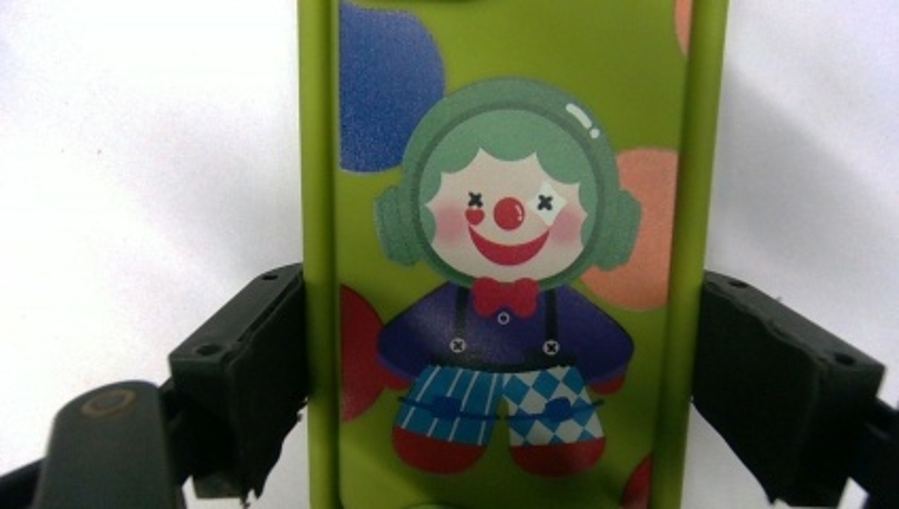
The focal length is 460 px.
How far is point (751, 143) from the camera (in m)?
0.092
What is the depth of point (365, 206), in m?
0.074
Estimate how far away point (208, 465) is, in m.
0.060
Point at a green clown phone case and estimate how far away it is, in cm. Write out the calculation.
Location: (509, 115)
Opposite edges: (306, 254), (700, 254)
Span in the image = 700 − 306 = 394 px
Physical span ≈ 6.5 cm
Distance from the camera = focal length × physical span ÷ span in the image = 460 × 6.5 ÷ 394 = 7.6 cm
